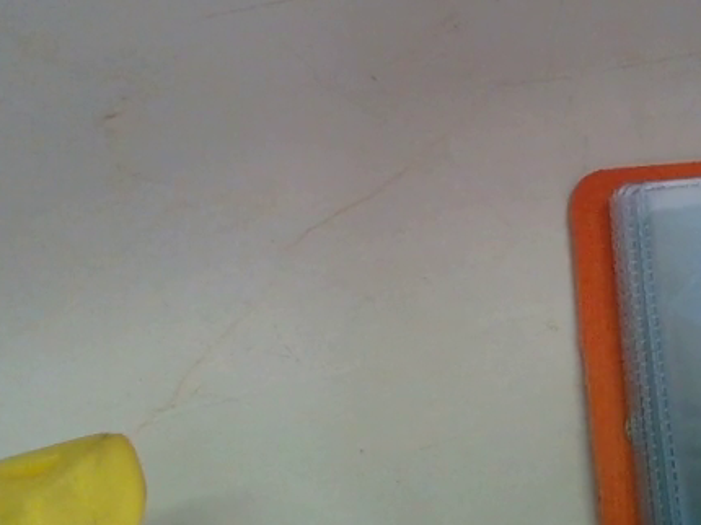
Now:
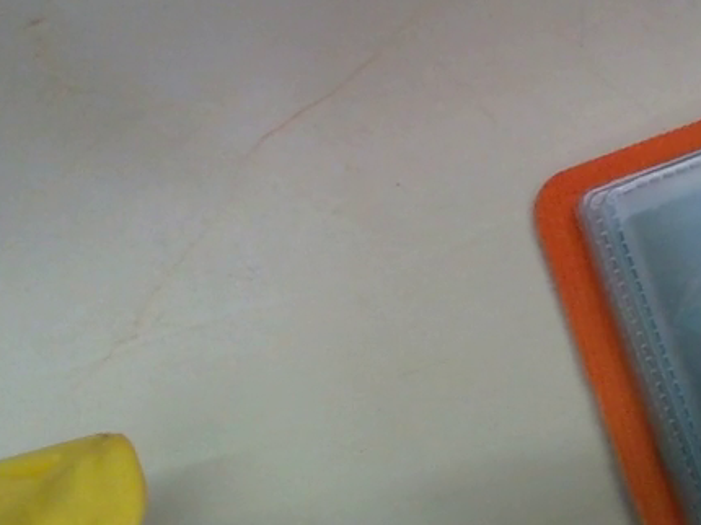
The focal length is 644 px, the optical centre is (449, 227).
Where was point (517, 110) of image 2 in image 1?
[529, 219]
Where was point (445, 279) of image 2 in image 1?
[462, 364]
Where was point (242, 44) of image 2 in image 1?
[295, 149]
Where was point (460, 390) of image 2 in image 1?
[471, 466]
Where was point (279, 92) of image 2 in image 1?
[325, 191]
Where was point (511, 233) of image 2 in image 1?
[520, 326]
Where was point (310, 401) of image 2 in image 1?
[333, 473]
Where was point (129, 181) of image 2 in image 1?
[181, 262]
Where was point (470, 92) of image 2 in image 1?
[490, 202]
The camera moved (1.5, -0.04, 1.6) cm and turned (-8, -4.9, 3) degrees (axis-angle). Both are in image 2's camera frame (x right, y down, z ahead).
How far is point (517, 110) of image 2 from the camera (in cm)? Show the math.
Same point in image 1: (529, 219)
Lens distortion: small
With the camera's turn undone = (529, 219) rotated by (8, 4.9, -3) degrees = (584, 122)
Parallax in x = 584 - 517 = 67 px
Pixels from centre = 584 - 449 = 135 px
Depth = (focal length * move right - pixels from centre * move ahead) / parallax = (644 * 1.5 - 135 * 1.6) / 67 = (966 - 216) / 67 = 750 / 67 = 11.2 cm
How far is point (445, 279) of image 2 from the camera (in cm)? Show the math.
Same point in image 1: (462, 364)
Lens distortion: small
With the camera's turn undone = (462, 364) rotated by (8, 4.9, -3) degrees = (521, 270)
Parallax in x = 521 - 445 = 76 px
Pixels from centre = 521 - 449 = 72 px
Depth = (focal length * move right - pixels from centre * move ahead) / parallax = (644 * 1.5 - 72 * 1.6) / 76 = (966 - 115.2) / 76 = 850.8 / 76 = 11.2 cm
